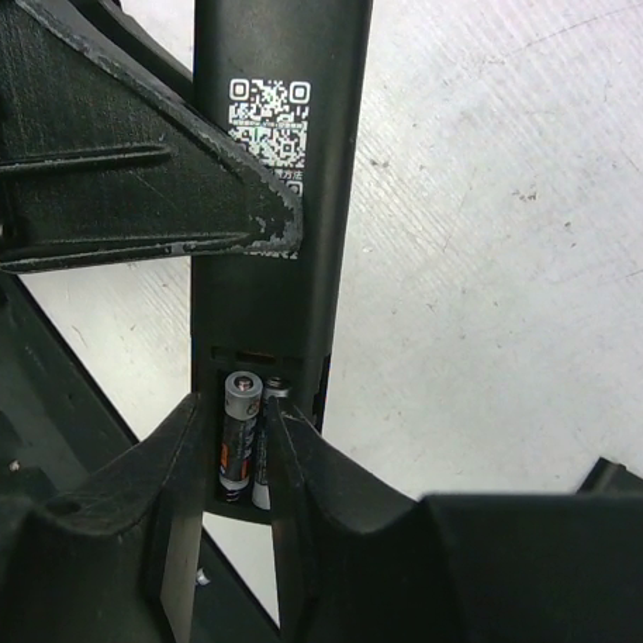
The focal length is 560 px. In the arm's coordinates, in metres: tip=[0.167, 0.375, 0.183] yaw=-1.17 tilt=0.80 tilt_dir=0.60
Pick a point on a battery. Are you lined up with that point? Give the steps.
Battery: pixel (244, 387)
Spot straight below the gripper: (235, 405)
Error right in the image ≈ 0.002 m
Error up in the image ≈ 0.005 m
Image right, in the arm's axes = (cos(yaw), sin(yaw)) = (cos(-1.17), sin(-1.17)) = (0.390, -0.921)
Image up, in the arm's axes = (-sin(yaw), cos(yaw)) = (0.921, 0.390)
Move = error right * image right + error up * image up = 0.002 * (0.390, -0.921) + 0.005 * (0.921, 0.390) = (0.005, 0.000) m
New position = tip + move = (0.167, 0.375) + (0.005, 0.000) = (0.172, 0.375) m
Distance to move = sqrt(0.005^2 + 0.000^2) = 0.005 m
Lined up (within 0.02 m)? 0.005 < 0.02, so yes
